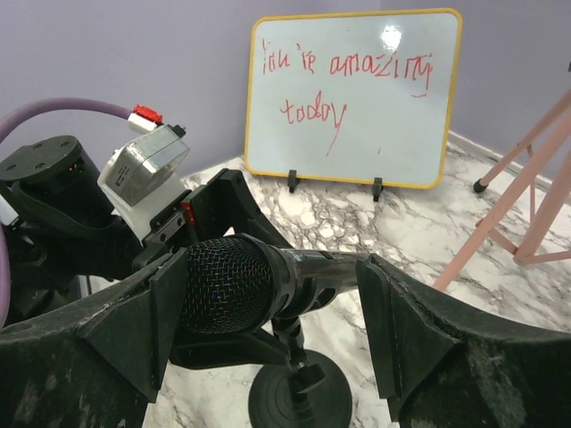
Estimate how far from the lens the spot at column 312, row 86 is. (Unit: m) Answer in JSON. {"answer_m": 0.606}
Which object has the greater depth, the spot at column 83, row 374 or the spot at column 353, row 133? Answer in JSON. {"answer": "spot at column 353, row 133"}
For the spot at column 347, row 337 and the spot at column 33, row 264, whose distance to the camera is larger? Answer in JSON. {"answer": "spot at column 347, row 337"}
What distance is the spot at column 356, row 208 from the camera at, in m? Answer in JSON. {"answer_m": 0.593}
